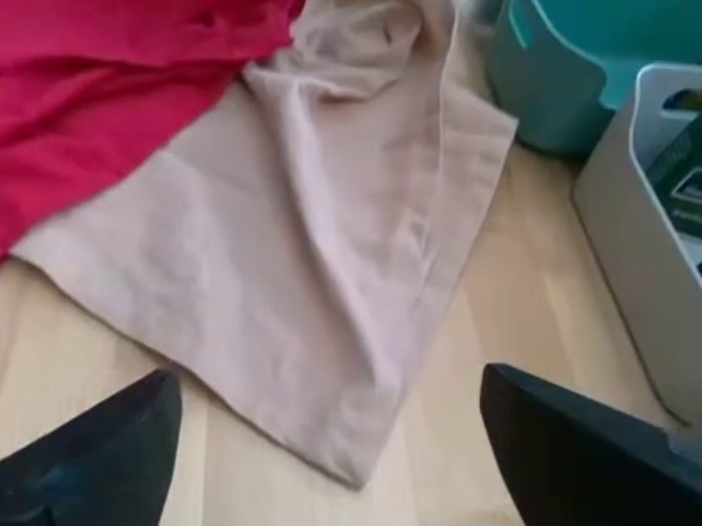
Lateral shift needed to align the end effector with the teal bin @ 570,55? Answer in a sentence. Taken left-right from the claw, the teal bin @ 570,55 is located 6.0 inches to the right.
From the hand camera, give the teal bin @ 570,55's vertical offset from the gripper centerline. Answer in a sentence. From the hand camera's perspective, the teal bin @ 570,55 is offset from the gripper centerline by 3.1 inches up.
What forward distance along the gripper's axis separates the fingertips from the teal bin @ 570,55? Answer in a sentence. Moving straight along its axis, the tool tip reaches the level of the teal bin @ 570,55 after 9.6 inches.
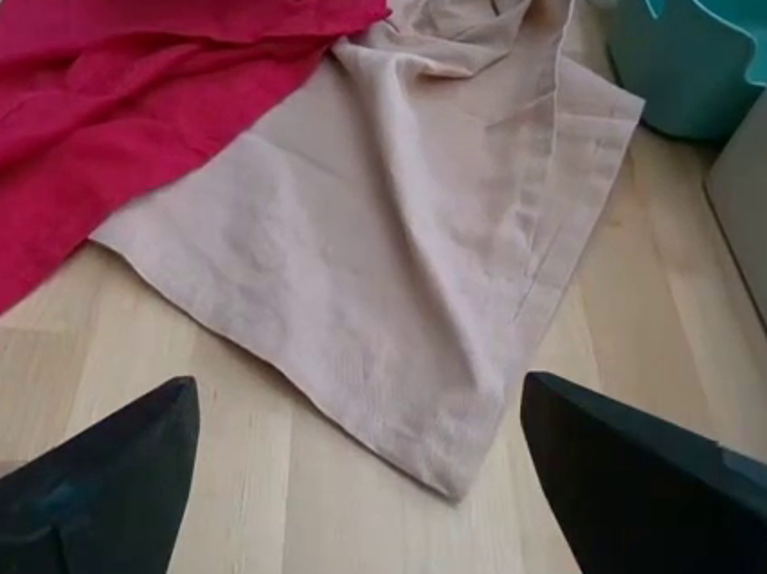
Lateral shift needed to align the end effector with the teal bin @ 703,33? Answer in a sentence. Taken left-right from the claw, the teal bin @ 703,33 is located 7.5 inches to the right.
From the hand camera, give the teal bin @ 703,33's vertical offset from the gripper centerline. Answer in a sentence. From the hand camera's perspective, the teal bin @ 703,33 is offset from the gripper centerline by 3.2 inches up.
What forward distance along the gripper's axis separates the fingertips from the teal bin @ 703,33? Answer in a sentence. Moving straight along its axis, the tool tip reaches the level of the teal bin @ 703,33 after 9.1 inches.
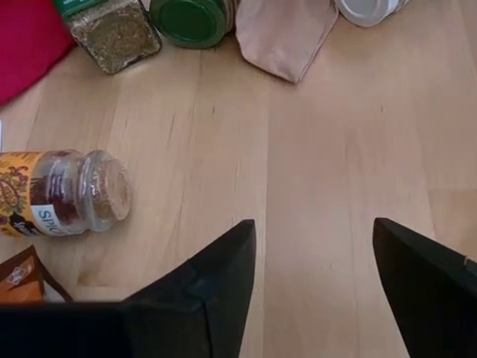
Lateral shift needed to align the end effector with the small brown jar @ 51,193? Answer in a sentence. Taken left-right from the claw, the small brown jar @ 51,193 is located 4.4 inches to the left.
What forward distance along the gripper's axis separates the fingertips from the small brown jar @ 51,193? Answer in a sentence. Moving straight along its axis, the tool tip reaches the level of the small brown jar @ 51,193 after 1.3 inches.
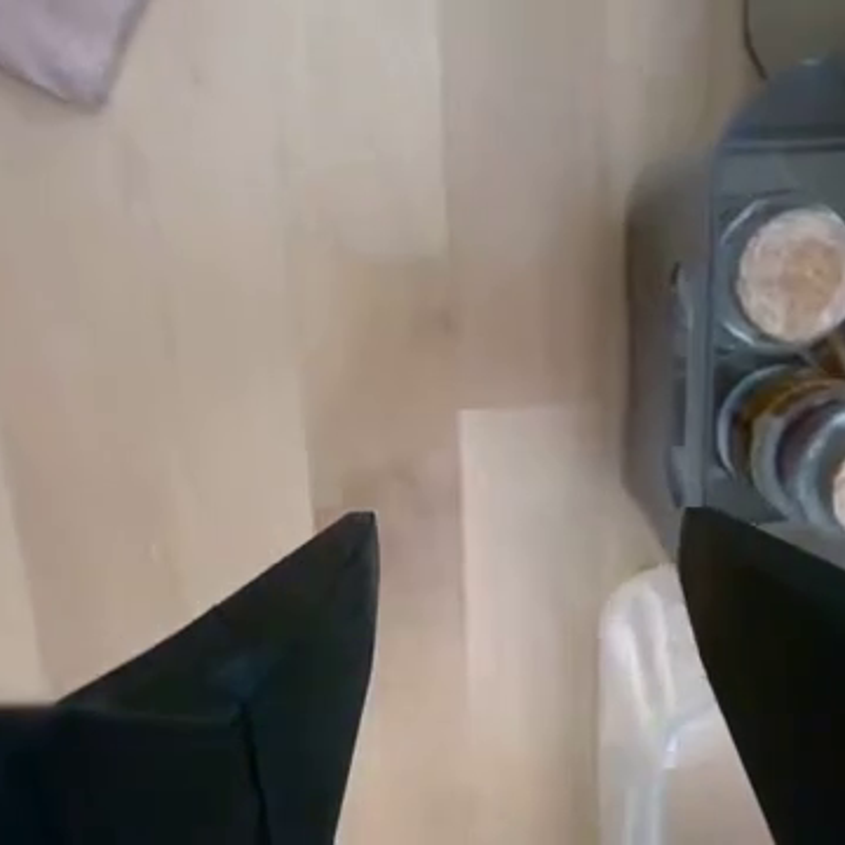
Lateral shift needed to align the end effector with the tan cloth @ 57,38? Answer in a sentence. Taken left-right from the claw, the tan cloth @ 57,38 is located 4.8 inches to the left.
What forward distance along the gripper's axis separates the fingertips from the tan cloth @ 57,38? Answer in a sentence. Moving straight along its axis, the tool tip reaches the level of the tan cloth @ 57,38 after 5.5 inches.
